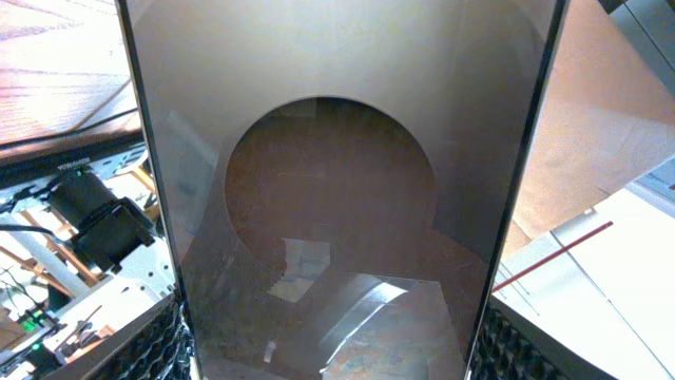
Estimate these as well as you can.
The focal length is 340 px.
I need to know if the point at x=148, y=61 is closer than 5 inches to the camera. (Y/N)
Y

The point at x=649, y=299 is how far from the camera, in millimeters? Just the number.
2152

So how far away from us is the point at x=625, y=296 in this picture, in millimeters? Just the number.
2297

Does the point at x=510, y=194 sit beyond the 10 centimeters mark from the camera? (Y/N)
N

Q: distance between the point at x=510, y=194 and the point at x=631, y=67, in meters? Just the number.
0.926

